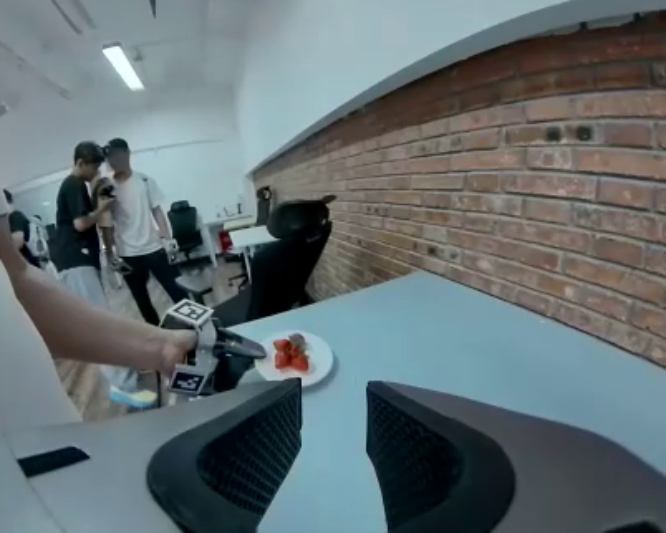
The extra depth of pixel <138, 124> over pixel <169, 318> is 9.0 feet.
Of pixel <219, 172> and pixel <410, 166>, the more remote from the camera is pixel <219, 172>.
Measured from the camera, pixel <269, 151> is 6.9 feet away.
